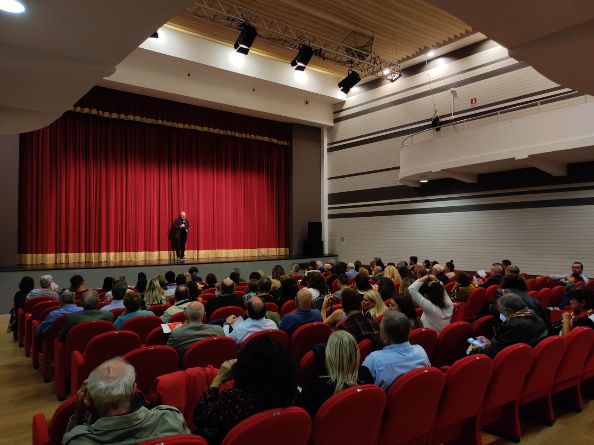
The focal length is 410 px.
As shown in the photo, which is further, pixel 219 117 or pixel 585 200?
pixel 219 117

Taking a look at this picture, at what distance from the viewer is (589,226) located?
8930 mm

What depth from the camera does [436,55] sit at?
39.2 feet

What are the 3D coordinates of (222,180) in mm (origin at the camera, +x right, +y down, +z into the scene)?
(-2515, -1405, 13734)

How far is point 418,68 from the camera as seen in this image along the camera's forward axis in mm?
12531

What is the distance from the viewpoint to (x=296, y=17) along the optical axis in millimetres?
10328

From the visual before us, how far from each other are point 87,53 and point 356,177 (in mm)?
11765

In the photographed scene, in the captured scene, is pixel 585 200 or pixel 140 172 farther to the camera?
pixel 140 172

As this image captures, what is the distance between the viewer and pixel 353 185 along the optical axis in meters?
14.3

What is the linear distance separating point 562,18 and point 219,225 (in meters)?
12.1

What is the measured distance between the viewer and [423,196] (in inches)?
481

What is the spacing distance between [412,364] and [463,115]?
10.5 metres

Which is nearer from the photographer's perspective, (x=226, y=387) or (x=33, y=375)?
(x=226, y=387)

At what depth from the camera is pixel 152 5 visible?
240 centimetres

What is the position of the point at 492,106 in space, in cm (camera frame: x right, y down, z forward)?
(513, -304, 1068)

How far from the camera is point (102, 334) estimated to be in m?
3.10

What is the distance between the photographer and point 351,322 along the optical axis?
306 centimetres

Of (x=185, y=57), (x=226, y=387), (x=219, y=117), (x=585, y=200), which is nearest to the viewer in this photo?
(x=226, y=387)

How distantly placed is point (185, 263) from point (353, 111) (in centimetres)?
781

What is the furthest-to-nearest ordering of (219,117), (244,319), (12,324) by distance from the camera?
(219,117) → (12,324) → (244,319)

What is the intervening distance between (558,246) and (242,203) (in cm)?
929

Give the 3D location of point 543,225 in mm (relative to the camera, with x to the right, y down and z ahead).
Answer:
(5851, 61, 9688)

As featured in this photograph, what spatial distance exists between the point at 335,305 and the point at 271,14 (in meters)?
8.30
